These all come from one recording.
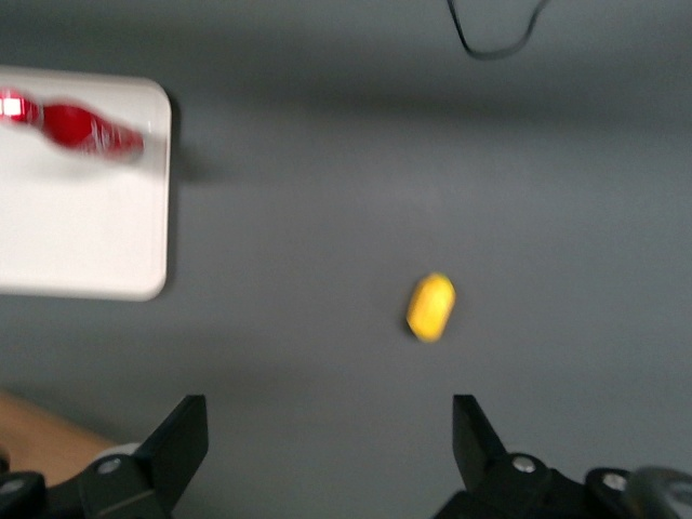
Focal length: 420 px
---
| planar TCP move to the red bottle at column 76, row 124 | 26 centimeters left, then 15 centimeters up |
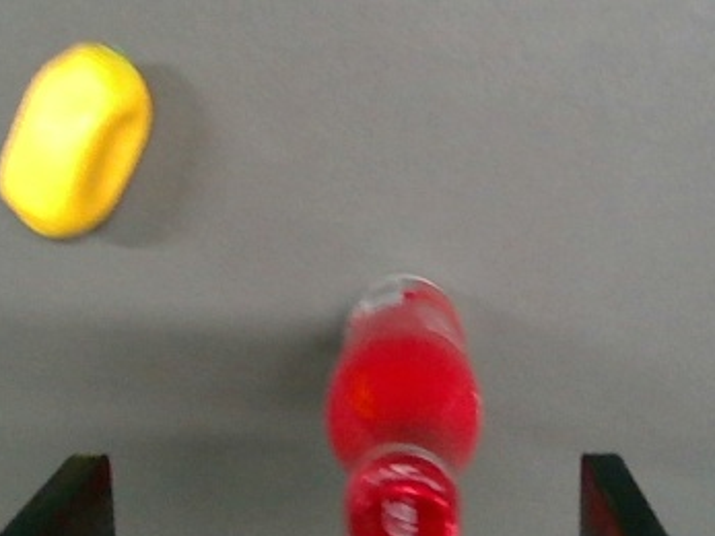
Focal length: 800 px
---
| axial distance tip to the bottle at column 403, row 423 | 6 centimeters |
